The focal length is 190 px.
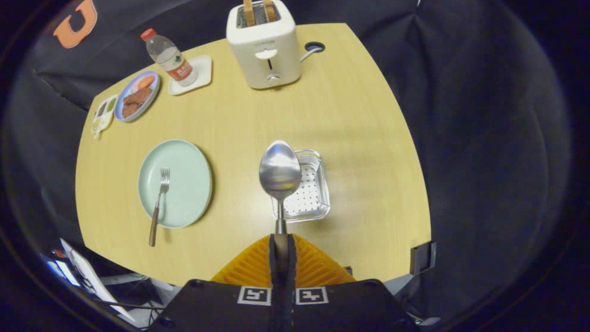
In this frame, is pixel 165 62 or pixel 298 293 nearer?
pixel 298 293

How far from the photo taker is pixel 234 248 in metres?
0.32

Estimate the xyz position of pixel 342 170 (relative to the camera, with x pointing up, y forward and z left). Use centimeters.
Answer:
(-1.1, 34.6, -8.7)

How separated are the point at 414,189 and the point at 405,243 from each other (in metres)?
0.12

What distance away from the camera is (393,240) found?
0.30 metres

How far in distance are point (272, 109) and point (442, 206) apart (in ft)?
2.45

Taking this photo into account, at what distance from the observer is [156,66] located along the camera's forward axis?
45.6 centimetres

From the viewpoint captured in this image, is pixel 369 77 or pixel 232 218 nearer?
pixel 232 218

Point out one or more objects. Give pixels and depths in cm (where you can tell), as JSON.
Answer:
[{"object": "water bottle", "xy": [169, 58]}, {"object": "toaster", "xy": [264, 47], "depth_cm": 25.8}]

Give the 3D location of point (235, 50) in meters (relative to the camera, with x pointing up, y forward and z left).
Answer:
(0.227, 0.261, 0.102)

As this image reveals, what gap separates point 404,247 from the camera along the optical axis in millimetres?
289

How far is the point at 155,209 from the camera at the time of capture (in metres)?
0.31

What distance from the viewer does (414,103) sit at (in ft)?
2.33

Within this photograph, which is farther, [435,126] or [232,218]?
[435,126]

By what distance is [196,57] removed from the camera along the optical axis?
0.45 m

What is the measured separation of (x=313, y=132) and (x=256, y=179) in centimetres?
15.1

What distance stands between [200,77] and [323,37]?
389 millimetres

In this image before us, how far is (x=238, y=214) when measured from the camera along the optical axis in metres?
0.34
